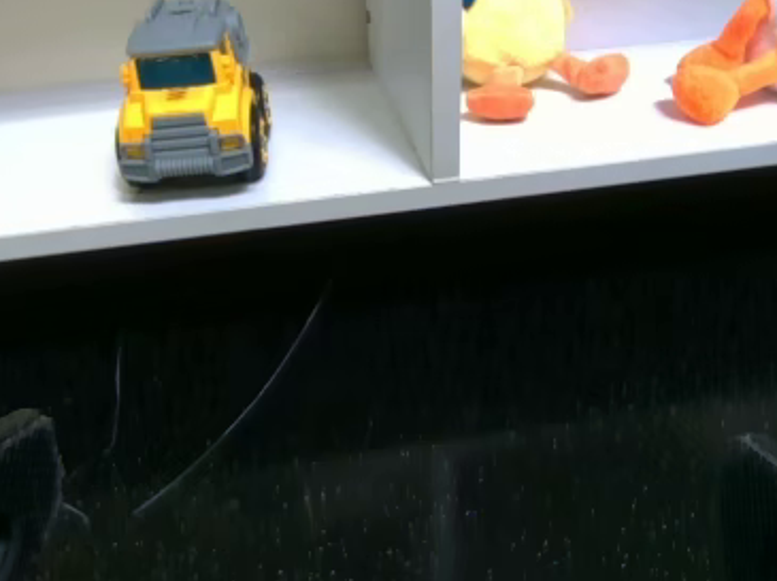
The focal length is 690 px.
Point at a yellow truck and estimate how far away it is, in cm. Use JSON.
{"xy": [192, 128], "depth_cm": 29.0}
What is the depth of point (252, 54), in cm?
45.1
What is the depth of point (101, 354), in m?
0.36
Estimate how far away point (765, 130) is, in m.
0.32
